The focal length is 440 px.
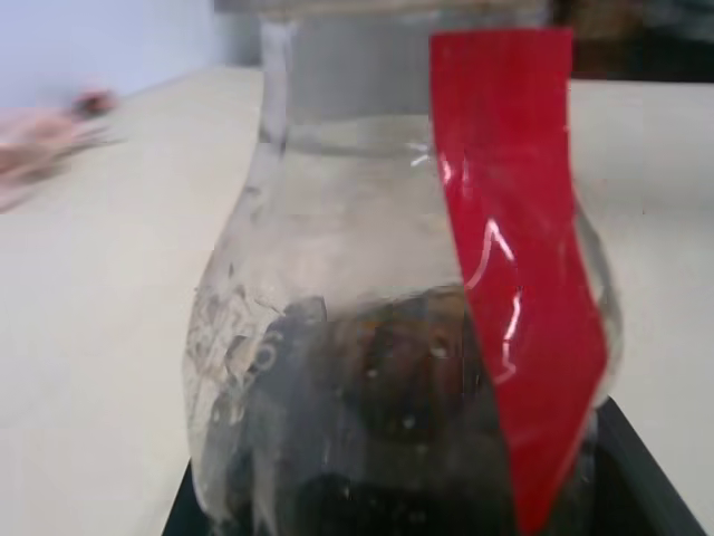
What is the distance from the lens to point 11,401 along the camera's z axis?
0.215 metres

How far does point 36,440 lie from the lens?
19.6cm

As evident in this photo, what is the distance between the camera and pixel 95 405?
20.9 cm

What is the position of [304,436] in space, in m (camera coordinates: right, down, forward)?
(-0.017, 0.050, 0.135)

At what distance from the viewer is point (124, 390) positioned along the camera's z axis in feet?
0.706

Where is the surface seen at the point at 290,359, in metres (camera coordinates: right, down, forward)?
(-0.027, 0.034, 0.171)

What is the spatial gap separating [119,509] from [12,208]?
0.342 meters

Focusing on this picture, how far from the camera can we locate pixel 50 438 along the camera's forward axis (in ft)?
0.644

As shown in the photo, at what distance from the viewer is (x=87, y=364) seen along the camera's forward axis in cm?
23.1

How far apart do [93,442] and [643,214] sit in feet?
1.158

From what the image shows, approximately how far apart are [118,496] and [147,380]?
5.8 centimetres

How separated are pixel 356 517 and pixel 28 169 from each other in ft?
1.629

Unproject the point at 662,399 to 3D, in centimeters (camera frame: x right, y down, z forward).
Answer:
(13.1, 5.6, 19.2)

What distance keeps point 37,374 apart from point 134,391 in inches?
2.37

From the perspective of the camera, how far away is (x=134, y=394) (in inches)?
8.37

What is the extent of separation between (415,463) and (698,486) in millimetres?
120

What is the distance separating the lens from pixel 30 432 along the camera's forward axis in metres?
0.200

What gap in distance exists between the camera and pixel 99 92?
0.636 m
